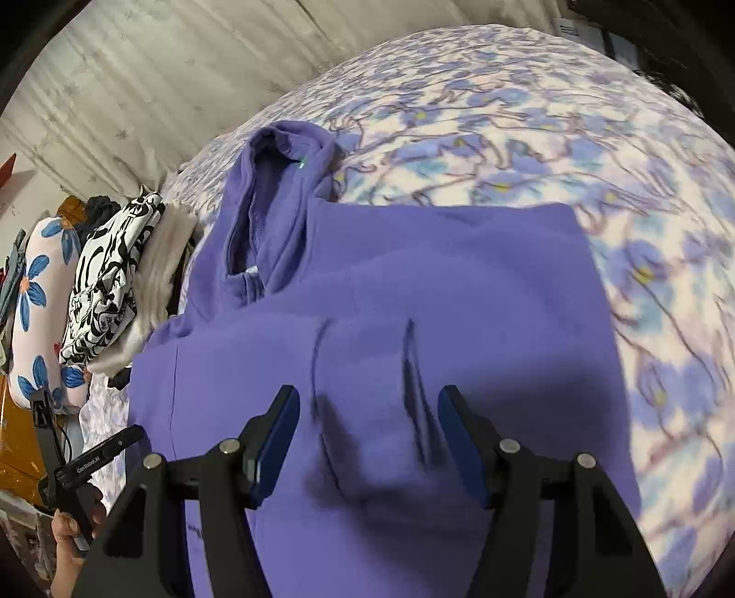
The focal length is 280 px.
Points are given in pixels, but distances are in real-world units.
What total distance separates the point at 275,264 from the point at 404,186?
0.14m

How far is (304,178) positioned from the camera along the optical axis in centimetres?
26.8

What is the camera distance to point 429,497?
11.5 centimetres

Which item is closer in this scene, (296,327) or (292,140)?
(296,327)

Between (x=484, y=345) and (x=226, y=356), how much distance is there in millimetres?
189

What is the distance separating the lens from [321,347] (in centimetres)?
17.3

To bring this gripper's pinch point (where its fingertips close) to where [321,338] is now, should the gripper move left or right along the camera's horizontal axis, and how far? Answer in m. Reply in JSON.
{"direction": "left", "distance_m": 0.031}

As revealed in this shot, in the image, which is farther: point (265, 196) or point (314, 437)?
point (265, 196)

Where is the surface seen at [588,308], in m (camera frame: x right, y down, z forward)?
(0.118, -0.005, 0.117)

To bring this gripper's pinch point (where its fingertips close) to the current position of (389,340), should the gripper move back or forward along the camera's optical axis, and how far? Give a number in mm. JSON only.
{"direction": "forward", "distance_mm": 34}

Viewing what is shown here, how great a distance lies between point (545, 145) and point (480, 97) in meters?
0.14

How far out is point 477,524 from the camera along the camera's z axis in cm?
10.0

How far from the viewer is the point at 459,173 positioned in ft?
0.72

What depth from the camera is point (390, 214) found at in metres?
0.21

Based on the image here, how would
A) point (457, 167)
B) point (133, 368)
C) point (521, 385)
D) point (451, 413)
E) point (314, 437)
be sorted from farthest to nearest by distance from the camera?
point (133, 368)
point (457, 167)
point (314, 437)
point (521, 385)
point (451, 413)

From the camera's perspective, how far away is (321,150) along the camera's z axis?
0.29 metres

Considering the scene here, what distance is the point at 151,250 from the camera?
12.90 inches

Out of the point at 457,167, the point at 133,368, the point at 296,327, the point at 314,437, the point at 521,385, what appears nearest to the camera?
the point at 521,385

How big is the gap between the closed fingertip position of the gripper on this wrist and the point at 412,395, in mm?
26

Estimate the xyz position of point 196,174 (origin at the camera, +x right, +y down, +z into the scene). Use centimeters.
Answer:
(-54.3, -45.1, 68.5)

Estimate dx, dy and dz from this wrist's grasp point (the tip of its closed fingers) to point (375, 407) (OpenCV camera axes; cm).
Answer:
(0.3, 1.2, 1.8)

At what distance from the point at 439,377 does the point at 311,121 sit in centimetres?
48.5

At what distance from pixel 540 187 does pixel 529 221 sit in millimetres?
63

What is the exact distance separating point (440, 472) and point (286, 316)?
0.14 metres

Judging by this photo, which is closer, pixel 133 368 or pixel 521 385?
pixel 521 385

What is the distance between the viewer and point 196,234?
16.73 inches

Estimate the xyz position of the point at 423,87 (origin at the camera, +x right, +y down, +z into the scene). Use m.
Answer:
(0.085, -0.353, 0.322)
